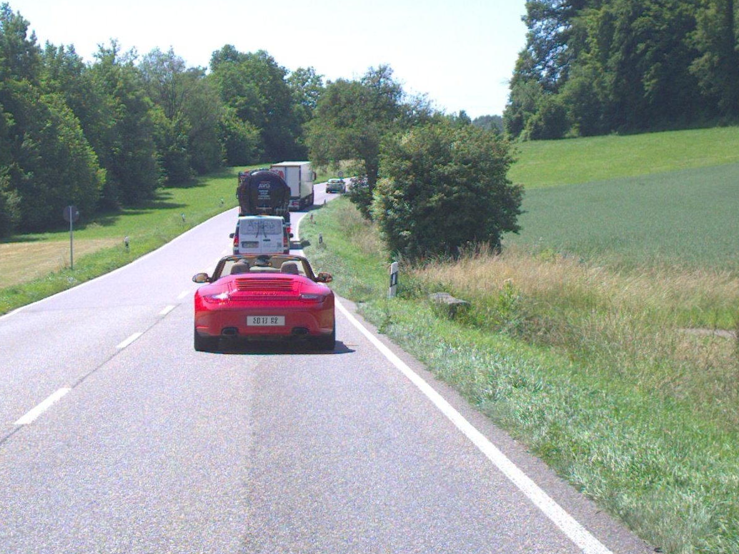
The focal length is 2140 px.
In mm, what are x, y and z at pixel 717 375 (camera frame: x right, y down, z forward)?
(4705, 1326, 29150)

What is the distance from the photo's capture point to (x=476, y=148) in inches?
2969

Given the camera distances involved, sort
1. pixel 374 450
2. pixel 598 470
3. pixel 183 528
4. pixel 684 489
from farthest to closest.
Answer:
1. pixel 374 450
2. pixel 598 470
3. pixel 684 489
4. pixel 183 528

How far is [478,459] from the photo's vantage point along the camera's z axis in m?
15.1

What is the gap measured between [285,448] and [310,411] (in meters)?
3.05

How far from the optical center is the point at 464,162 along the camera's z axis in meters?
76.0

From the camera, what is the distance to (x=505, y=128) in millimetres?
77689

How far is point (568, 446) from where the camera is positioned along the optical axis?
1511cm

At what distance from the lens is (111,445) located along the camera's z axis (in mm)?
15968

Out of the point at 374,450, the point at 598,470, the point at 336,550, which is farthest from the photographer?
the point at 374,450

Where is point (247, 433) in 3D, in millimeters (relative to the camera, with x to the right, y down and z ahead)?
(-965, 1232, 16940)

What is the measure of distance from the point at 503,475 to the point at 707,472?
1.32 m

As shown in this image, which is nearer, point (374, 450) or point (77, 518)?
point (77, 518)

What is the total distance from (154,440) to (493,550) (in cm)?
625

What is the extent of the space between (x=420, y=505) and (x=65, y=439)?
15.9 feet

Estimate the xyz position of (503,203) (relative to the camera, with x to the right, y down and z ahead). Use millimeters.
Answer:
(4805, -2623, 76842)

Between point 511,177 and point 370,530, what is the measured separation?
65.9m

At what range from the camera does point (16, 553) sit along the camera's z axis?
10588 millimetres

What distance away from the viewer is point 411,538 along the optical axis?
36.1 feet

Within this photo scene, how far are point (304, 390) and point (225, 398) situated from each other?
151 cm

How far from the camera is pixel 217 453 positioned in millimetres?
15358

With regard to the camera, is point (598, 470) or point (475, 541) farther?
point (598, 470)
